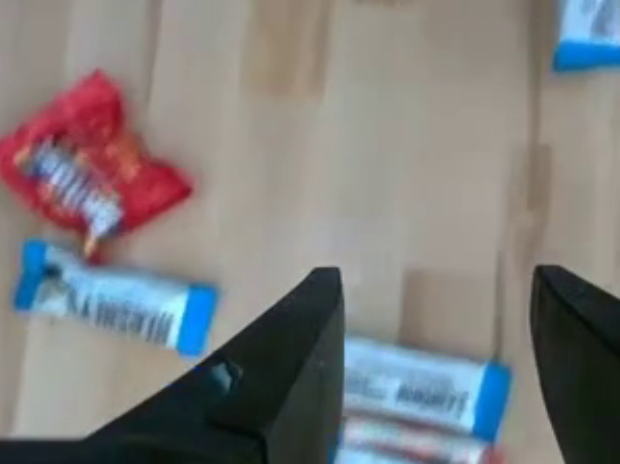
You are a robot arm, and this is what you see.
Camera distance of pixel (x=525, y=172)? 31.1 centimeters
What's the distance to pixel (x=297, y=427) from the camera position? 7.1 centimeters
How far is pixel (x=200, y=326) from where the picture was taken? 32.3 centimeters
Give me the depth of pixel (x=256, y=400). 6.6 centimeters
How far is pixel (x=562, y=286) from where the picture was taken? 9.6 centimeters
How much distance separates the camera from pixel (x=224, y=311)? 32.8 centimeters
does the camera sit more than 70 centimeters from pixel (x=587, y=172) Nope
